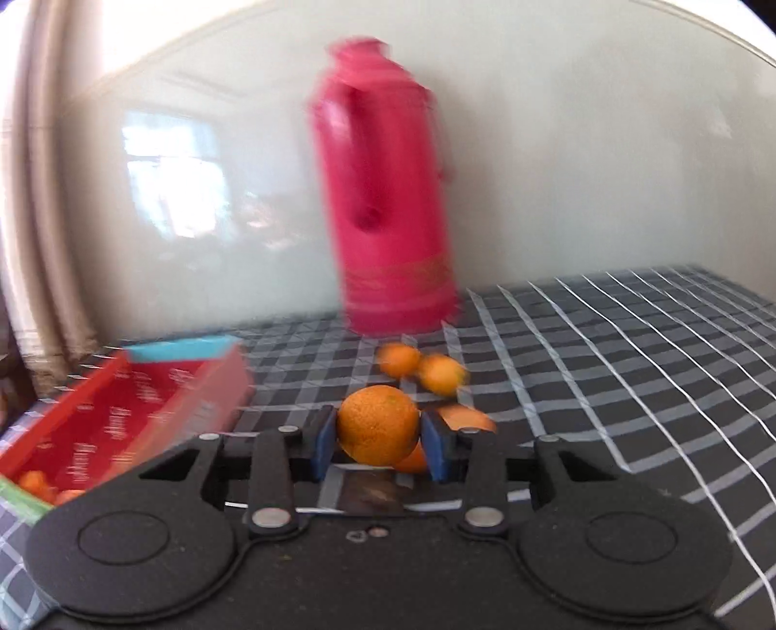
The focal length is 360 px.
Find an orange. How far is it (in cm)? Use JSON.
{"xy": [397, 359], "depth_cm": 31.4}
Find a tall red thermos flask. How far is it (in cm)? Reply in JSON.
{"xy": [373, 112], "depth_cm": 32.0}
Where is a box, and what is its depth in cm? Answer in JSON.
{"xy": [152, 397], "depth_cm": 34.5}
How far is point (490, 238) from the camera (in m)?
0.505
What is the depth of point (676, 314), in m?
0.325
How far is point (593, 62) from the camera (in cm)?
38.0
